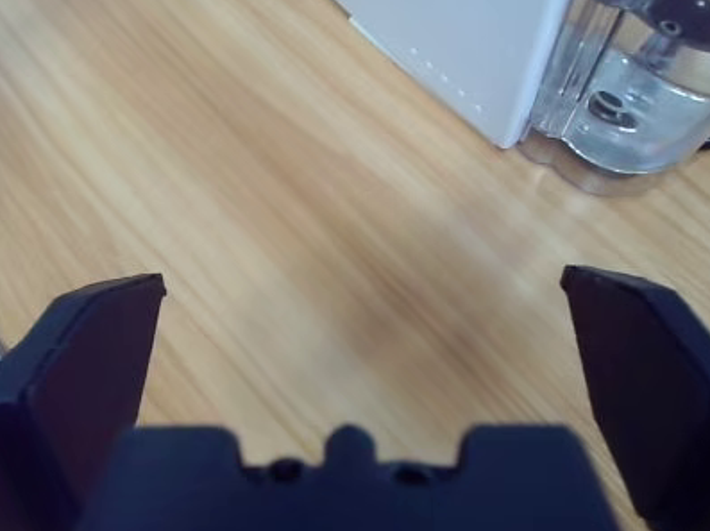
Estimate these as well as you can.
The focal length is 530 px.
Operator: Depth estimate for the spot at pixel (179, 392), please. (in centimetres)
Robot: 26.4
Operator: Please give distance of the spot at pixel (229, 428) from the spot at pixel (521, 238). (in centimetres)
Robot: 17.4
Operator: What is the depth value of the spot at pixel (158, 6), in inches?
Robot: 13.4
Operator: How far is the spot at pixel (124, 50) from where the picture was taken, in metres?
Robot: 0.332
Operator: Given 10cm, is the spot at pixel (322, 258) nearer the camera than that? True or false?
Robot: False
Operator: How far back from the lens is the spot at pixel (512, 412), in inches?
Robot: 9.7
